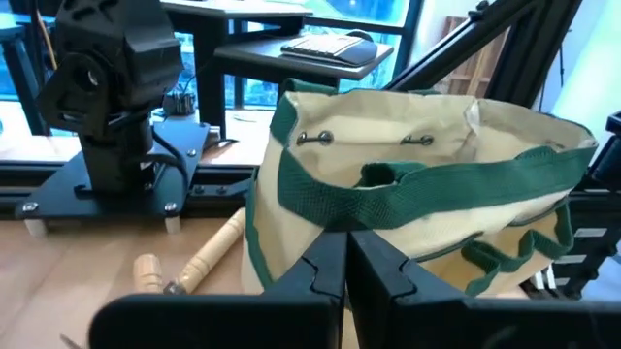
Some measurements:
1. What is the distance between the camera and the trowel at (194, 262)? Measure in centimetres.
23.2 cm
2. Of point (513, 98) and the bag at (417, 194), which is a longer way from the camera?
Point (513, 98)
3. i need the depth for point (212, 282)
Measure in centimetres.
23.7 cm
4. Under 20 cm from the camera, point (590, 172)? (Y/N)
N
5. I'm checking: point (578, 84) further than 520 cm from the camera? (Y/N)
N
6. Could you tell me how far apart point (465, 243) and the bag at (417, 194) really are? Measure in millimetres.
42 mm
